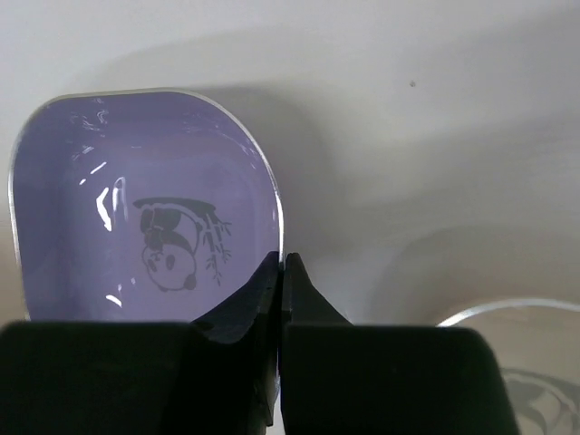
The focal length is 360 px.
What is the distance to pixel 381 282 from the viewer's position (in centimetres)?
17.1

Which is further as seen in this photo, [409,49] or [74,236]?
[74,236]

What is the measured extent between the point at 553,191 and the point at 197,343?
0.167m

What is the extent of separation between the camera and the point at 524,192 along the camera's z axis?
0.153m

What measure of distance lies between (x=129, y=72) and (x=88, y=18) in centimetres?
3.3

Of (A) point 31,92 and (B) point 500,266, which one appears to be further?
(A) point 31,92

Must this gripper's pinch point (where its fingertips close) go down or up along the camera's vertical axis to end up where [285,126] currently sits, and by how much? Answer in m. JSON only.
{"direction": "up", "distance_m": 0.060}

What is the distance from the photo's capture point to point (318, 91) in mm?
161

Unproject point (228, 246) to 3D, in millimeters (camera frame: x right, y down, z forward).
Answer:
(-33, 15, 169)

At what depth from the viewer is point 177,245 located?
0.174 metres

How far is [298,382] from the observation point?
1.20 inches

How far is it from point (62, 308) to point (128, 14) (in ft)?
0.492

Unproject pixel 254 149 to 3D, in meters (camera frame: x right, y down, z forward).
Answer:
(-0.020, -0.029, 0.159)

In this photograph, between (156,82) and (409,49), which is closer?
(409,49)

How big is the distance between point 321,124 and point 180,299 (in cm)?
11.1

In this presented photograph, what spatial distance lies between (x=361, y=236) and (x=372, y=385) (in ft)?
0.461

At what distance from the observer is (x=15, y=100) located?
0.189 m

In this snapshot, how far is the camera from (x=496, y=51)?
0.477 ft

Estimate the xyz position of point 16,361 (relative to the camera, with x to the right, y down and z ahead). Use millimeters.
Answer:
(-25, 13, 32)

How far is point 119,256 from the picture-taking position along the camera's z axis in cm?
18.2

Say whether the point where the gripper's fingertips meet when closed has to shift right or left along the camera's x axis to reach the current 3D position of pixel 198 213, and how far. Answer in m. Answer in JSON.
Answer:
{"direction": "left", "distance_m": 0.042}

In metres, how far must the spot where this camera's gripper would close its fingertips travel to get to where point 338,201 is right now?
0.040

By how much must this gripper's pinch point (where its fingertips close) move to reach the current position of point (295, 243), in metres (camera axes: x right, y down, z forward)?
(0.005, -0.005, 0.026)

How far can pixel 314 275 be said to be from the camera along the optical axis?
17.6cm

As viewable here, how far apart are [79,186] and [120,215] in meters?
0.025
